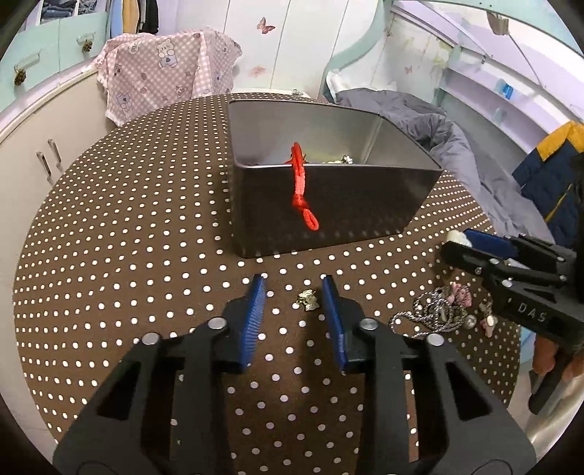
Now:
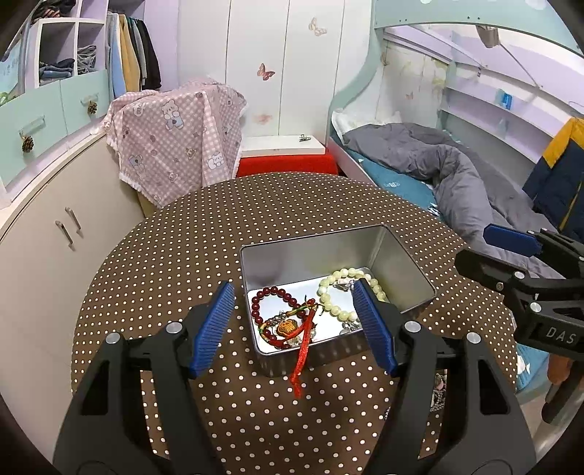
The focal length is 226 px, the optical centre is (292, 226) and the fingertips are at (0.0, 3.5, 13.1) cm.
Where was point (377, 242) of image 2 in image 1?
[371, 137]
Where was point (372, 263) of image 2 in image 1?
[365, 161]
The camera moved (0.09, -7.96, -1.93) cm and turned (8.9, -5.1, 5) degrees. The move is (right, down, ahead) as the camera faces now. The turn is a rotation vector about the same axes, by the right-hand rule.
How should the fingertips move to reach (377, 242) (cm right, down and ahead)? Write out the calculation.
Match in image 1: (371, 137)
Lens distortion: too large to triangulate
Depth by eye ≈ 22.1 cm
Right of the camera ≈ 8.7 cm
Down from the camera ≈ 1.7 cm
Offset = (right, down, depth) − fingertips = (8.7, 1.7, 22.1) − (0.0, 3.5, 13.1) = (8.7, -1.8, 9.0) cm
Between the fingers? no
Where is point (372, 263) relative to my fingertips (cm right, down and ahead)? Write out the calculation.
Match in image 1: (365, 161)
Lens distortion: too large to triangulate
Depth by eye ≈ 23.8 cm
Right of the camera ≈ 8.8 cm
Down from the camera ≈ 4.2 cm
Offset = (right, down, depth) − fingertips = (8.8, 4.2, 23.8) − (0.0, 3.5, 13.1) = (8.8, 0.7, 10.7) cm
Between the fingers? no
